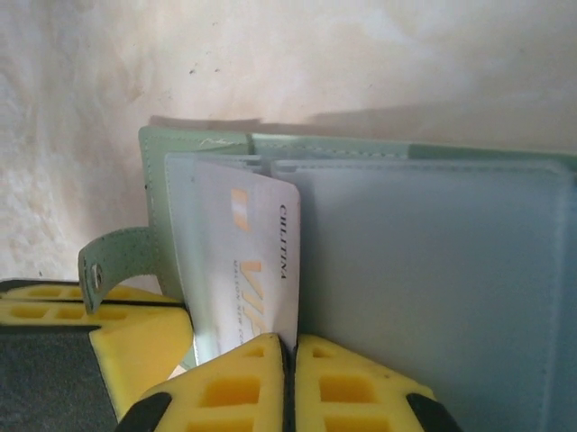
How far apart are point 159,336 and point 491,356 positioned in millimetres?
101

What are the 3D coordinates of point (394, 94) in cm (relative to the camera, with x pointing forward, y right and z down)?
(7.1, 2.1, -2.5)

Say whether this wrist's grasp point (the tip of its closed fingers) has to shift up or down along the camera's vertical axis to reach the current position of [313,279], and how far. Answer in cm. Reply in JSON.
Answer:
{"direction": "up", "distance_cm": 2.1}

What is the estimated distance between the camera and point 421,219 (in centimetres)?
7.0

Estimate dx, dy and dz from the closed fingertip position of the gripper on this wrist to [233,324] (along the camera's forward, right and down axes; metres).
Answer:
(0.019, -0.018, -0.002)

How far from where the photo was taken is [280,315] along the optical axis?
0.092 metres

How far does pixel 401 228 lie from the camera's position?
0.235ft

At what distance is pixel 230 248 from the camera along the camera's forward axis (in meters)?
0.104

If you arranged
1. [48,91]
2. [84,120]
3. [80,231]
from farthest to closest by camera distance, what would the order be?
1. [80,231]
2. [48,91]
3. [84,120]

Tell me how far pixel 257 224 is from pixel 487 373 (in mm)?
59

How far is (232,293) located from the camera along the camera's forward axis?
0.360 feet

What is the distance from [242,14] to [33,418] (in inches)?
4.97

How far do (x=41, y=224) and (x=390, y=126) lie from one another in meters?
0.291

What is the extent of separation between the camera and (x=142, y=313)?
124 millimetres

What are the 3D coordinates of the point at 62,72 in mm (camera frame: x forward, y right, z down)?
(175, -113, -74)

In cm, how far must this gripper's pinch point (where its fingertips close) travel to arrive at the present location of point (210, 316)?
4.2

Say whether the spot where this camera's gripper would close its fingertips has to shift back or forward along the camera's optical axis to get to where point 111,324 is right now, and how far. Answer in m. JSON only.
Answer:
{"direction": "forward", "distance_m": 0.018}

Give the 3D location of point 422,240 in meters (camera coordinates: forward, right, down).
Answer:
(0.070, 0.027, 0.004)

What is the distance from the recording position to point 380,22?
0.226ft

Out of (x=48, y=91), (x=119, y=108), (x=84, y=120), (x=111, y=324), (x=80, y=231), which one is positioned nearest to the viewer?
(x=111, y=324)

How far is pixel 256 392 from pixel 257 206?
0.140 feet

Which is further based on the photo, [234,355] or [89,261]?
[89,261]

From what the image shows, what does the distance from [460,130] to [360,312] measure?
0.146 feet

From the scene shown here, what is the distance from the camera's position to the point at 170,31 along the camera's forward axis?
11.2 cm

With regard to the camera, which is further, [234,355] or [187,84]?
[187,84]

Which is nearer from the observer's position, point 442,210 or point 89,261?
point 442,210

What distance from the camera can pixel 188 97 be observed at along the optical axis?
0.114 meters
